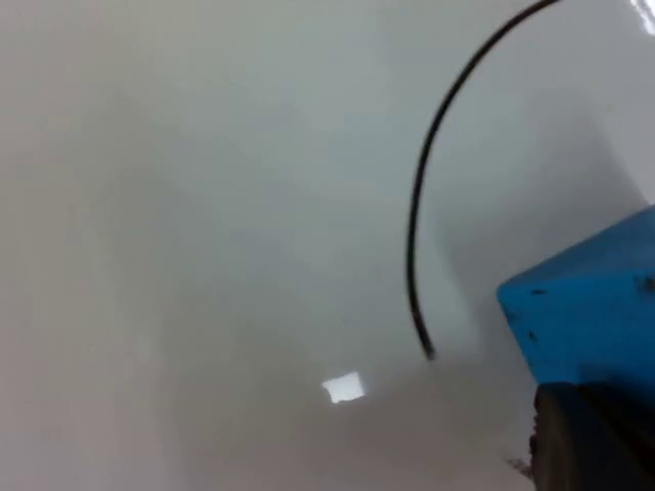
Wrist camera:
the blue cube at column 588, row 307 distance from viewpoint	115 millimetres
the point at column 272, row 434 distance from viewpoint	131 millimetres
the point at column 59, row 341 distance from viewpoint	125 millimetres
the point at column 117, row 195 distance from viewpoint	131 millimetres
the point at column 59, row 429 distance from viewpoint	122 millimetres
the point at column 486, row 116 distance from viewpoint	154 millimetres
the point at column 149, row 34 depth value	138 millimetres
